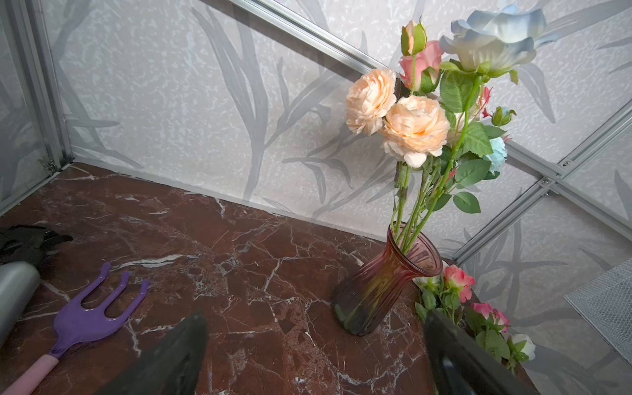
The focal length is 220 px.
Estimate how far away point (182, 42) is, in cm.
39.6
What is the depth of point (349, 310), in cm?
42.4
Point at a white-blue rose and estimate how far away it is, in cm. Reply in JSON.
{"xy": [494, 37], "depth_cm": 20.6}
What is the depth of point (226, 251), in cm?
45.6
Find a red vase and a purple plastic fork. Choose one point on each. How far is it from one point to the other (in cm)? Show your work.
Red vase: at (367, 292), depth ≈ 40.1 cm
Purple plastic fork: at (82, 325), depth ≈ 28.4 cm
Offset across the image ≈ 39.5 cm
Depth offset = 40.1 - 28.4 = 11.7 cm
Straight-line distance = sqrt(offset across the image^2 + depth offset^2) = sqrt(39.5^2 + 11.7^2) = 41.2 cm
